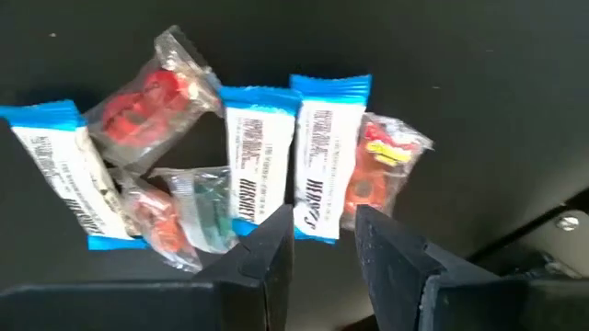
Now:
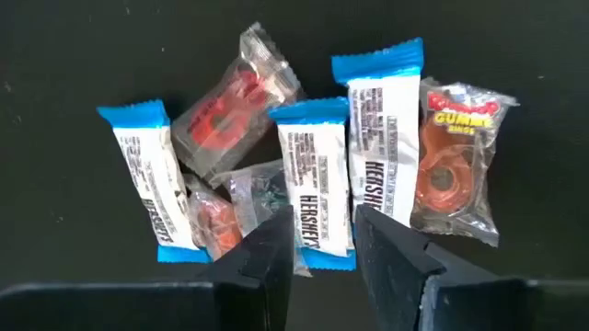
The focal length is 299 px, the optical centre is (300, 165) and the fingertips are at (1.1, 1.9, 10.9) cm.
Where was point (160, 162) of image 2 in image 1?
[79, 163]
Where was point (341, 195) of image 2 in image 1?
[281, 182]
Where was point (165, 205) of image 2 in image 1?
[91, 204]
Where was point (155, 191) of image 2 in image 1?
[77, 192]
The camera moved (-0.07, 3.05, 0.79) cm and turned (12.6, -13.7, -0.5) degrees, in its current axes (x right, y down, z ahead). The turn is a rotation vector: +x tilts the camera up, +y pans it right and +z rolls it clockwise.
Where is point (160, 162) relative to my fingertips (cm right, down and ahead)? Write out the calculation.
Same point in image 1: (79, 163)
Lens distortion: small
Corrected for the turn = (79, 163) rotated by (-12.6, 13.7, 0.5) degrees = (171, 224)
Disparity in y = 224 − 162 = 62 px
Pixels from centre = 224 − 165 = 59 px
Depth = (focal length × move down − pixels from centre × move ahead) ÷ disparity = (299 × 3.05 − 59 × 0.79) ÷ 62 = (911.95 − 46.61) ÷ 62 = 865.34 ÷ 62 = 14.0 cm
Right of the camera = (x − centre x) × depth ÷ focal length = (160 − 300) × 14.0 ÷ 299 = -6.6 cm
Down from the camera = (y − centre y) × depth ÷ focal length = (162 − 165) × 14.0 ÷ 299 = -0.1 cm
Offset = (right, down, depth) − fingertips = (-6.6, -0.1, 14.0) − (1.1, 1.9, 10.9) = (-7.7, -2.0, 3.1) cm
Between the fingers? no
